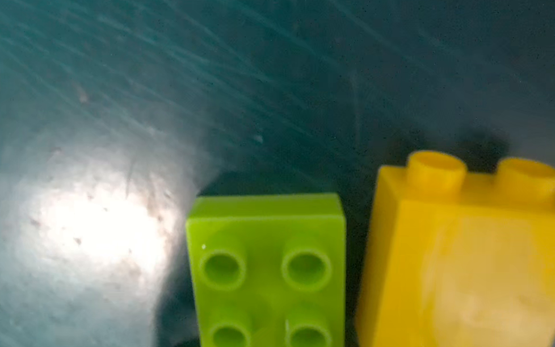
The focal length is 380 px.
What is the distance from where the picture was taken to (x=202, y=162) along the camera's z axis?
0.265 feet

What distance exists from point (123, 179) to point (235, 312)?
0.036 meters

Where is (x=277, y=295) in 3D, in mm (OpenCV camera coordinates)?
(0, 22, 77)

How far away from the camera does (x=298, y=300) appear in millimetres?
78

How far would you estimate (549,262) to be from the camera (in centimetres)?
6.9

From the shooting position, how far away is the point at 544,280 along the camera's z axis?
0.070 meters

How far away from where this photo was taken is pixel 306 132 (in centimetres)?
7.8

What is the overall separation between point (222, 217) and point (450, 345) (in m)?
0.047

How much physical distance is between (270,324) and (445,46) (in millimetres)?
60

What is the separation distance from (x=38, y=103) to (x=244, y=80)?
0.045 metres

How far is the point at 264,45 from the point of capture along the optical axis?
0.236 feet

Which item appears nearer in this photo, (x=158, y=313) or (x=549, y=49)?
(x=549, y=49)

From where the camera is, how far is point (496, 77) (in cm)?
7.4

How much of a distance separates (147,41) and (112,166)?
0.027 m

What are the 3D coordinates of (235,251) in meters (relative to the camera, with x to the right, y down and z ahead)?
(-0.008, 0.013, 0.071)

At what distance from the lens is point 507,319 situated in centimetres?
7.3

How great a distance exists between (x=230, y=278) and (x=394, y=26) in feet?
0.175

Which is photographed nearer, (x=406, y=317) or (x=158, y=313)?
(x=406, y=317)

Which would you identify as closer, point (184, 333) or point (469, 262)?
point (469, 262)

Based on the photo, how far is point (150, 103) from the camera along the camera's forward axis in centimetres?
7.6

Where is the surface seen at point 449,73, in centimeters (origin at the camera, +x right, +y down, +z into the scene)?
(3.2, -1.8, 7.4)
